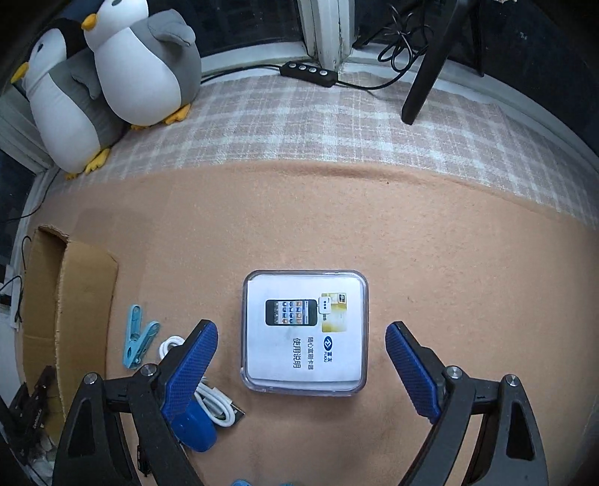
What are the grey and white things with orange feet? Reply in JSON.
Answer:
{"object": "plush penguins"}
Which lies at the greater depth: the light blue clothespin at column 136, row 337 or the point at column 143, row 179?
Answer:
The point at column 143, row 179.
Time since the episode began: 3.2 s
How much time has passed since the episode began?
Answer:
3.2 s
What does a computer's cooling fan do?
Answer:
It moves air over hot parts to keep them from overheating.
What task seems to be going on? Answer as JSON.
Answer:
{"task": "reaching toward a clear plastic case with the gripper"}
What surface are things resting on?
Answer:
They are on a flat tan surface with a checked cloth along the back.
